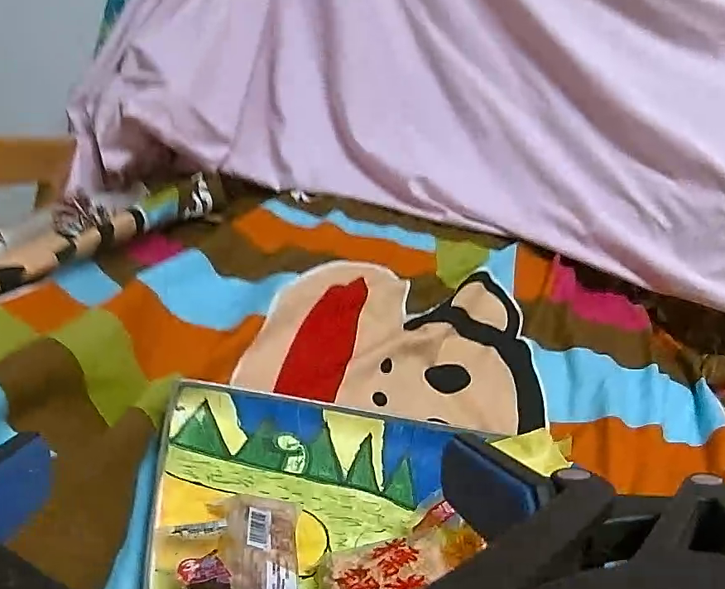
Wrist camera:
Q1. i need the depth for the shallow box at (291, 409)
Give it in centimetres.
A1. 46.8 centimetres

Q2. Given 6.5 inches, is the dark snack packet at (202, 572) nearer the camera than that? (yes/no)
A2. no

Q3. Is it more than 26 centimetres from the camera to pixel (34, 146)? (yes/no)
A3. yes

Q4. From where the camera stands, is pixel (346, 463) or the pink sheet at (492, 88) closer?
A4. pixel (346, 463)

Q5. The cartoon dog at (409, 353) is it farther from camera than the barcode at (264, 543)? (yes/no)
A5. yes

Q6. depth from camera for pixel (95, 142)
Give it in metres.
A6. 0.720 metres

